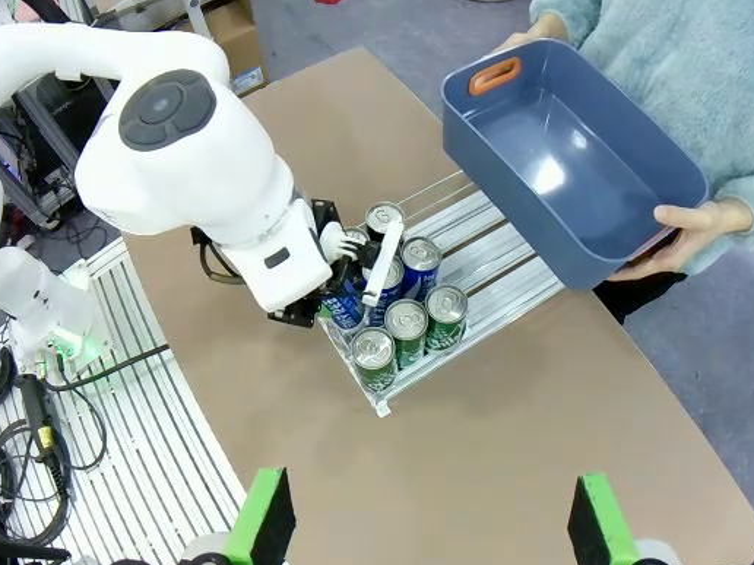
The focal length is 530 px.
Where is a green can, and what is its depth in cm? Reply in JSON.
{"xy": [371, 346], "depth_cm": 60.6}
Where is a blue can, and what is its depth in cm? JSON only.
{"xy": [420, 254], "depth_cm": 64.6}
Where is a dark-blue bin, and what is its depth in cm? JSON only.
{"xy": [563, 152], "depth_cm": 61.2}
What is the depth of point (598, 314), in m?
0.773
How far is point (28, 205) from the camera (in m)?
1.595
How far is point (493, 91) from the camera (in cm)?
59.7
